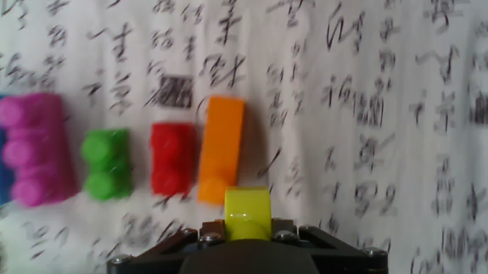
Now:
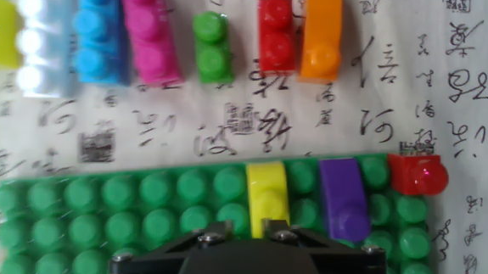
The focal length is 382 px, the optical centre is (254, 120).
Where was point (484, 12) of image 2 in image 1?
[395, 127]
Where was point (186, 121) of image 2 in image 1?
[78, 236]
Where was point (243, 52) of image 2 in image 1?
[143, 162]
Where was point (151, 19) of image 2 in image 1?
[29, 151]
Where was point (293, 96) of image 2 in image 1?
[196, 208]
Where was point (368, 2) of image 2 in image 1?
[276, 114]
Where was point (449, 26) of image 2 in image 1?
[358, 141]
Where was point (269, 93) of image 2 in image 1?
[171, 204]
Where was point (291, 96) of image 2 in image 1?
[194, 208]
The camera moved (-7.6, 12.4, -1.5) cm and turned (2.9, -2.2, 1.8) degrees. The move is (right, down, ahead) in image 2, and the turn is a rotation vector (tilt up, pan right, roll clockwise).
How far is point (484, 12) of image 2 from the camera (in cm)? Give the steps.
In image 1: (395, 127)
Lens distortion: small
With the camera's turn undone = (395, 127) rotated by (-2.9, 2.2, -1.8) degrees = (413, 142)
Parallax in y = 142 − 12 = 130 px
Pixels from centre = 142 − 120 = 22 px
Depth = (focal length × move down − pixels from centre × move ahead) / parallax = (382 × 12.4 − 22 × (-1.5)) / 130 = (4736.8 − (-33)) / 130 = 4769.8 / 130 = 36.7 cm
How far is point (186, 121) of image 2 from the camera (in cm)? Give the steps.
In image 1: (78, 236)
Lens distortion: small
With the camera's turn undone = (78, 236) rotated by (-2.9, 2.2, -1.8) degrees = (97, 261)
Parallax in y = 261 − 121 = 140 px
Pixels from centre = 261 − 120 = 141 px
Depth = (focal length × move down − pixels from centre × move ahead) / parallax = (382 × 12.4 − 141 × (-1.5)) / 140 = (4736.8 − (-211.5)) / 140 = 4948.3 / 140 = 35.3 cm
